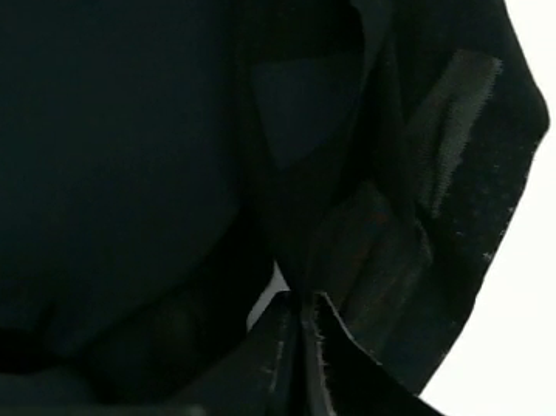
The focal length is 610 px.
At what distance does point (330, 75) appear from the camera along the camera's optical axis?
4.96 inches

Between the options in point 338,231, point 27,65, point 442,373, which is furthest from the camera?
point 442,373

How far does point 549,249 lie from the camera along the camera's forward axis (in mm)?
152

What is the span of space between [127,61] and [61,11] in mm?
14

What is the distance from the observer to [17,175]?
12.1cm

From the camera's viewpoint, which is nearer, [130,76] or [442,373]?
[130,76]

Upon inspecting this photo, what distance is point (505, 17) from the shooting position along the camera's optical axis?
0.129 meters

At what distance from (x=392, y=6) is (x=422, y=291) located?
70mm

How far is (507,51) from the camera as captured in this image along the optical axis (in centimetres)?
13.1

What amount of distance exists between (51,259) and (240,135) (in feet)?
0.154

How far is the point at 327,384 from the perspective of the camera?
0.087m

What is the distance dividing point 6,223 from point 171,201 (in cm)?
3.3

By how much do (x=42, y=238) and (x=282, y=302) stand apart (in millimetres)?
52

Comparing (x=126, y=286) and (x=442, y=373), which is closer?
(x=126, y=286)

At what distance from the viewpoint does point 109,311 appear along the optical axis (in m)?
0.130

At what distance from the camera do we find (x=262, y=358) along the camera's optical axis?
0.099 meters

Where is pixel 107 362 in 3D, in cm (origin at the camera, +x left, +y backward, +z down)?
(3.8, -13.4, 3.5)

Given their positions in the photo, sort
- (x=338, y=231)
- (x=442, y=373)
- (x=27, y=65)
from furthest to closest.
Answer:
1. (x=442, y=373)
2. (x=338, y=231)
3. (x=27, y=65)

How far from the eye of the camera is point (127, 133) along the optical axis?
12.2 centimetres

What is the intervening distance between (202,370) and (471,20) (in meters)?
0.097

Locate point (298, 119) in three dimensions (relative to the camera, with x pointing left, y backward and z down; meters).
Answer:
(-0.004, -0.126, -0.018)

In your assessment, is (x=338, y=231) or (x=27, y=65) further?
(x=338, y=231)

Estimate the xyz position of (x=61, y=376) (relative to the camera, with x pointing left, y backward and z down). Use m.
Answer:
(0.047, -0.130, 0.036)
